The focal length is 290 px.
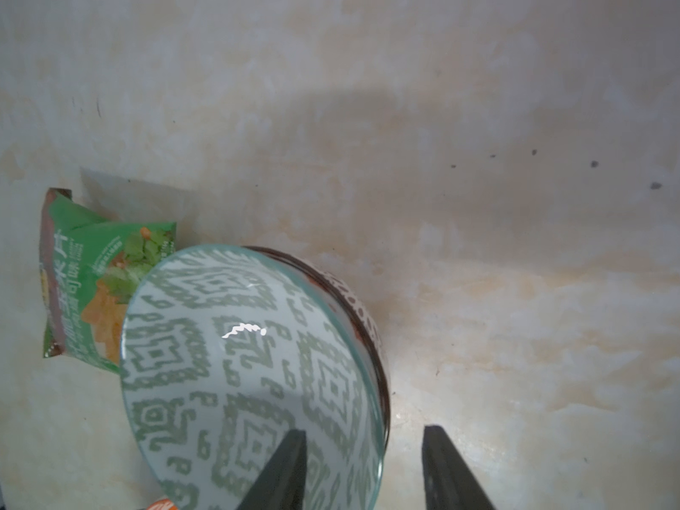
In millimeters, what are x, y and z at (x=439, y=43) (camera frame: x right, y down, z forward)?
(46, -89, 129)

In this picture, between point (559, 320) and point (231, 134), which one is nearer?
point (559, 320)

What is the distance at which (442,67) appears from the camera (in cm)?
13.0

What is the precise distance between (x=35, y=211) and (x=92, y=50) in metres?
0.15

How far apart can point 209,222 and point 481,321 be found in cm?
17.6

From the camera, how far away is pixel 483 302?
135 mm

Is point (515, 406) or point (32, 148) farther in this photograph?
point (32, 148)

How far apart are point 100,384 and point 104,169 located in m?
0.19

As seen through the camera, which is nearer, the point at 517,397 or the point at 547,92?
the point at 547,92

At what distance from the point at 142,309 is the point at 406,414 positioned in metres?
0.14

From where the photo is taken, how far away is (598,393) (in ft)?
0.40

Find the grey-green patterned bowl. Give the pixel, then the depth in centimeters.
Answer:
[239, 352], 13.6 centimeters

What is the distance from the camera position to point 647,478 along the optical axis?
0.12 metres

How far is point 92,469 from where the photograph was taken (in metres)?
0.32

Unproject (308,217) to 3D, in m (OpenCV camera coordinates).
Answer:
(-0.017, -0.020, 0.170)

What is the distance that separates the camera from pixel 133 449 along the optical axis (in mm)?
285

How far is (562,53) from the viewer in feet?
0.36

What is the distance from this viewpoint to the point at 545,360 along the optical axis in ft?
0.42
